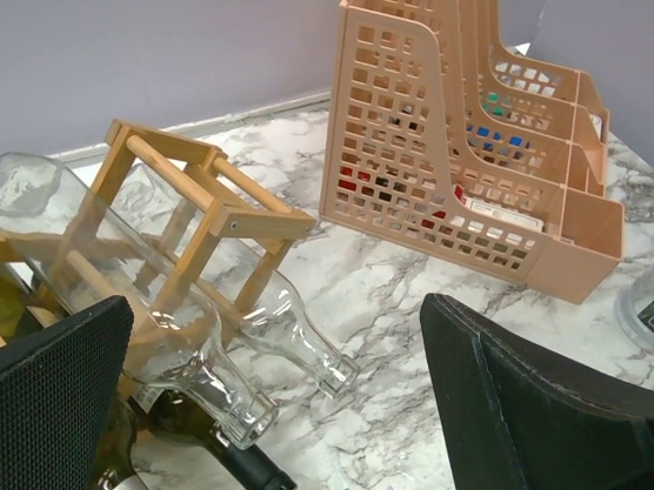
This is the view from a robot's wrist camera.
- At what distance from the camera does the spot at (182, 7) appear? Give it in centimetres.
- 60.2 centimetres, roughly.
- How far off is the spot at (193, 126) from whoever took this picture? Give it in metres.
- I'd estimate 0.727 metres.
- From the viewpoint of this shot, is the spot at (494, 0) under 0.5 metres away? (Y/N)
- N
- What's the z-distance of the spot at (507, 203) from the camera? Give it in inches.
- About 24.6 inches.
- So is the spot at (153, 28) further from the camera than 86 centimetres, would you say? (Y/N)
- N
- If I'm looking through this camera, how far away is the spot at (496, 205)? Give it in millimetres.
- Close to 624 millimetres.
